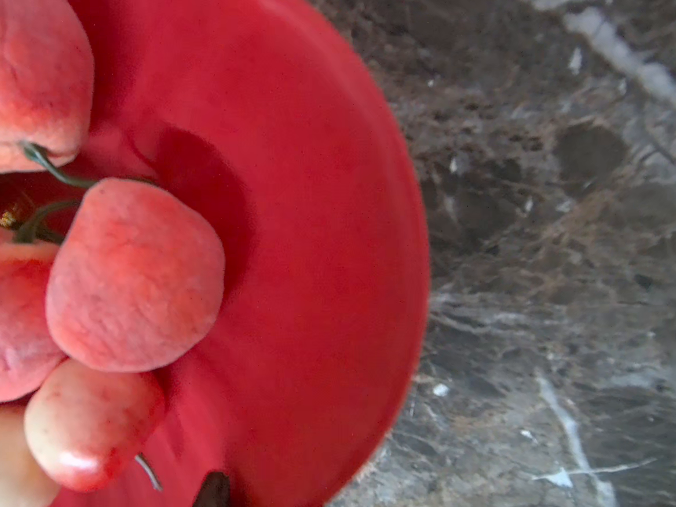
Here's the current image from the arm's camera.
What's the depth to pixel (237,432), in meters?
0.093 m
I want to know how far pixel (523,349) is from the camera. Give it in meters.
0.127 m
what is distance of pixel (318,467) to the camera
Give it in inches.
3.2 in
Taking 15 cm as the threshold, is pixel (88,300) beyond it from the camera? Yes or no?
no
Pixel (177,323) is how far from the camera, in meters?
0.077 m
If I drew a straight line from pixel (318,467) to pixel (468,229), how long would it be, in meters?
0.072 m
